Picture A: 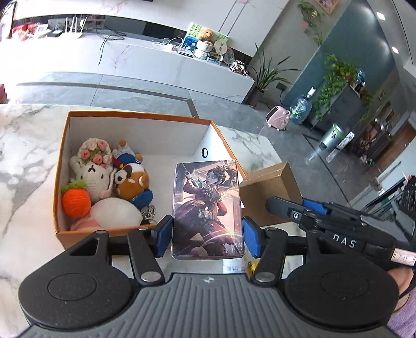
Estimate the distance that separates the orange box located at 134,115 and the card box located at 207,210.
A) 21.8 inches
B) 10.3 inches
B) 10.3 inches
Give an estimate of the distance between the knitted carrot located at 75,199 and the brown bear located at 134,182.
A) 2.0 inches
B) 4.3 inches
B) 4.3 inches
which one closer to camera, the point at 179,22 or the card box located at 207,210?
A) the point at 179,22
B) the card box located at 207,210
B) the card box located at 207,210
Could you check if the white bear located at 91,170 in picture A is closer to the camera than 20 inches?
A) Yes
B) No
A) Yes
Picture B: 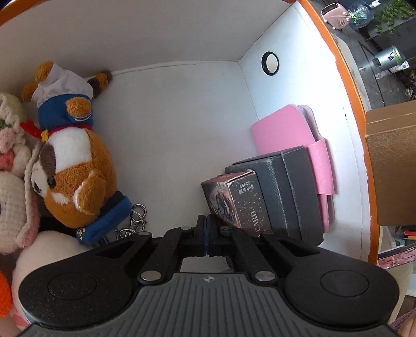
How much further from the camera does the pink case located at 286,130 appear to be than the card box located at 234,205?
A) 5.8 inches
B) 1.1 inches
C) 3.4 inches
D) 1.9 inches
B) 1.1 inches
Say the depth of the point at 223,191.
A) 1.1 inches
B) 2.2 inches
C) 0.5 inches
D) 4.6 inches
D) 4.6 inches
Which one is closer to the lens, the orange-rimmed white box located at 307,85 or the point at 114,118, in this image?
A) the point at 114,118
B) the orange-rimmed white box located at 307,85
B) the orange-rimmed white box located at 307,85
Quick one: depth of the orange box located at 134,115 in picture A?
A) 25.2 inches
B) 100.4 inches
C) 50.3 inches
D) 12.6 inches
D) 12.6 inches
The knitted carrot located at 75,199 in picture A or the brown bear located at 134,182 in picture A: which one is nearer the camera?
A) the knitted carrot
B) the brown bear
A) the knitted carrot
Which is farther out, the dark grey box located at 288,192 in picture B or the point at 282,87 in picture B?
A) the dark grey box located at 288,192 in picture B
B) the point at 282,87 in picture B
B) the point at 282,87 in picture B
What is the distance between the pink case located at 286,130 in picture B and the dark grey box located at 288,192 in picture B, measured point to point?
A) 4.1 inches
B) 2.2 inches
B) 2.2 inches
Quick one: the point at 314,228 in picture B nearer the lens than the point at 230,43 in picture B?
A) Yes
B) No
A) Yes
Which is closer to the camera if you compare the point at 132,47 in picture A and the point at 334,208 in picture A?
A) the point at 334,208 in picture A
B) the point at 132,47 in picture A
A) the point at 334,208 in picture A
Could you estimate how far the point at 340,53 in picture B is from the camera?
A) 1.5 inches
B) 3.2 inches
B) 3.2 inches
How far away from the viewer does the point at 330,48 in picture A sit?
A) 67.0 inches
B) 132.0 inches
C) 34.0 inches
A) 67.0 inches
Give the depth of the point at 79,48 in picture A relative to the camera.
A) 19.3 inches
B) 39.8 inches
B) 39.8 inches
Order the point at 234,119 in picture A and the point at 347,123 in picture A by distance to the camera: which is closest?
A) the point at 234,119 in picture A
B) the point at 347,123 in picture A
A) the point at 234,119 in picture A
